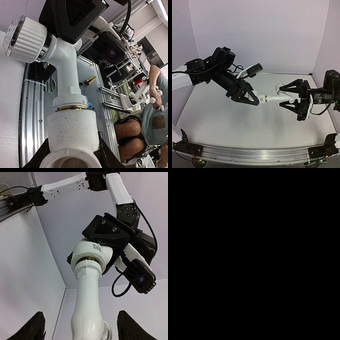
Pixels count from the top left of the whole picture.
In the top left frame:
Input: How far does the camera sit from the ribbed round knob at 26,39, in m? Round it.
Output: 0.08 metres
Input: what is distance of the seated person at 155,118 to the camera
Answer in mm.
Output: 837 millimetres
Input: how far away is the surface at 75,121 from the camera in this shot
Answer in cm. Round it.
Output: 7 centimetres
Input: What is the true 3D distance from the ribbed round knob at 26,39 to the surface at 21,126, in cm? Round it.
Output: 38 centimetres
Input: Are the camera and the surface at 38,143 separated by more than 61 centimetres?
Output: No
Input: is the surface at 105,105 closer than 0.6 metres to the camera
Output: No
